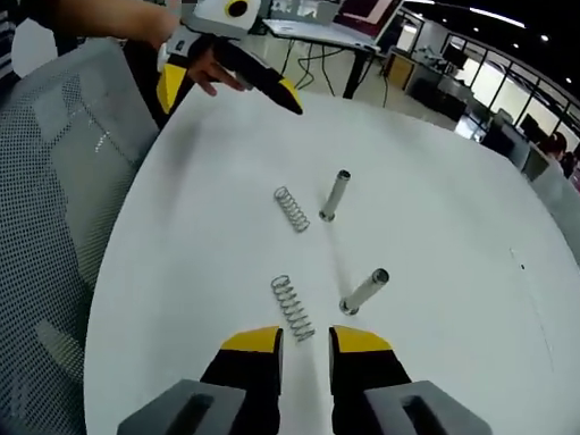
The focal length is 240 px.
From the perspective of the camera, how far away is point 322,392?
0.443 ft

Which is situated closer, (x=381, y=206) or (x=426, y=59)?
(x=381, y=206)

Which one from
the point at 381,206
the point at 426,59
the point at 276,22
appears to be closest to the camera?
the point at 381,206

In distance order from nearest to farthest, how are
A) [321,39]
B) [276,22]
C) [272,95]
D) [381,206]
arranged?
1. [272,95]
2. [381,206]
3. [321,39]
4. [276,22]

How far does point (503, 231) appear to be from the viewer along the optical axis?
324 millimetres

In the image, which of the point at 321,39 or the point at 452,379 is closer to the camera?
the point at 452,379

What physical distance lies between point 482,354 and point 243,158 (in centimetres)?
36.8

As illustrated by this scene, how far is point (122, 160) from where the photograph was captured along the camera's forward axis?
0.799ft

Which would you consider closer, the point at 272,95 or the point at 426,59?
the point at 272,95

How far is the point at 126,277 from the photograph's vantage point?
162mm

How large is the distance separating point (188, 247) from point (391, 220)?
0.725 ft

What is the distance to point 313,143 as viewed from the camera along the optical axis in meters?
0.35

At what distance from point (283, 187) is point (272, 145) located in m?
0.09

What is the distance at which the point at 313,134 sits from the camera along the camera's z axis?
0.37 m

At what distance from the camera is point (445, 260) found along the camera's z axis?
9.51 inches

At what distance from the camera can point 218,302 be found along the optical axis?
0.17m

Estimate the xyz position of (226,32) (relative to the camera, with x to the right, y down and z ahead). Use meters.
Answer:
(-0.073, -0.208, 0.204)

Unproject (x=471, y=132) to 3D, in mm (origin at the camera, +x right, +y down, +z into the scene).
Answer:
(3553, -1725, 3528)

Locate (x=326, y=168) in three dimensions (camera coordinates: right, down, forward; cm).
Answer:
(4.8, -6.5, 31.1)

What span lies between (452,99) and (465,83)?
869 mm

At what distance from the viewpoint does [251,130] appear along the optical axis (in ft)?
1.13

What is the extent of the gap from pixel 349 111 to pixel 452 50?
4.99 m

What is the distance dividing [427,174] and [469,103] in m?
5.30
